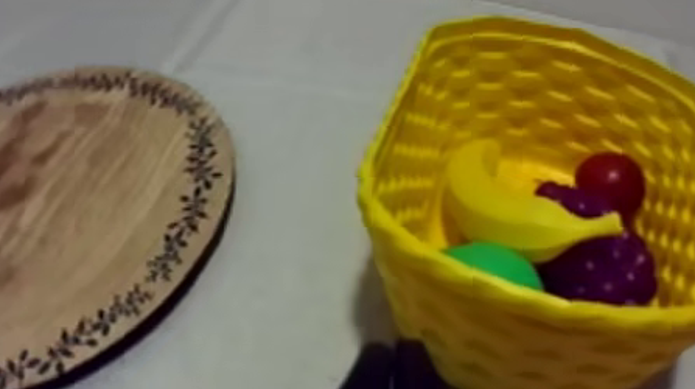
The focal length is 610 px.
Checking: how far is the yellow basket near (562, 336) from the small red fruit near (610, 178) in meters? Round it. 0.17 meters
Checking: how far is point (86, 7) from point (291, 377) in meters? Round it. 0.48 meters
Checking: how far is point (479, 210) from point (450, 125) in meters? Round it. 0.08 meters
Checking: how far is point (224, 136) from the banana near (506, 209) in meters? Round it. 0.20 meters
Checking: how far is point (616, 157) from point (649, 355) in meters? Round it. 0.18 meters
As seen in the photo, which lies farther from the camera: the banana near (506, 209) or the small red fruit near (610, 178)? The small red fruit
Depth to the yellow basket near (562, 336), please. (Unit: meters) Round it. 0.21 meters
Looking at this photo, what's the depth of point (649, 355) in meters? Round it. 0.21 meters
